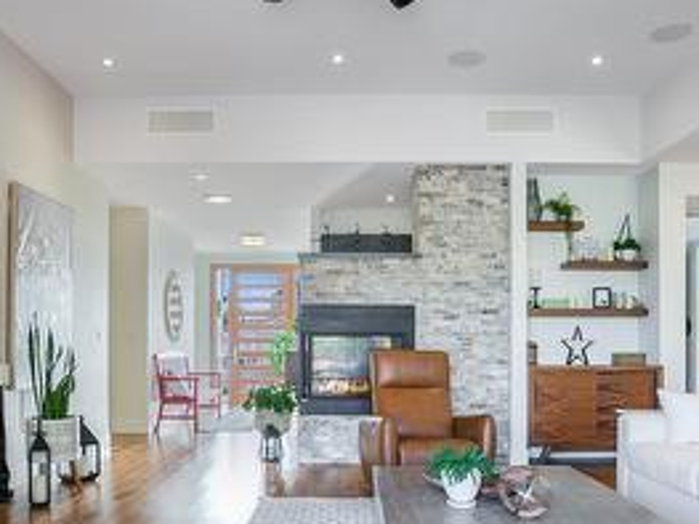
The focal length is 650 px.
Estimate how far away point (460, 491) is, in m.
2.56
